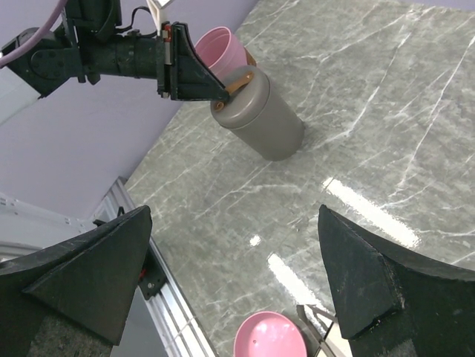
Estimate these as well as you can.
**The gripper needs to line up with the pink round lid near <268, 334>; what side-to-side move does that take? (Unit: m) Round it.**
Probably 0.04 m right.

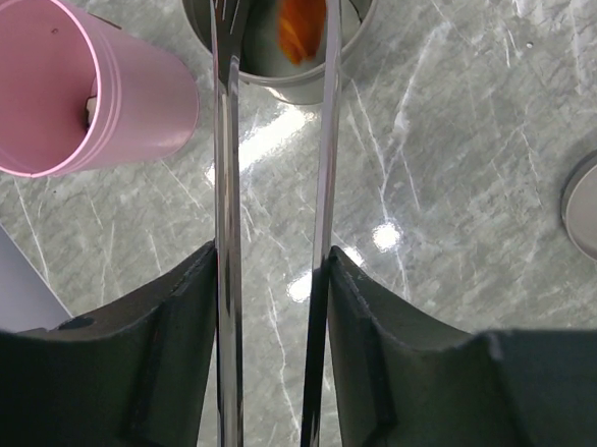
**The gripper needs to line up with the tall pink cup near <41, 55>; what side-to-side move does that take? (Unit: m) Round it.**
Probably 0.18 m left.

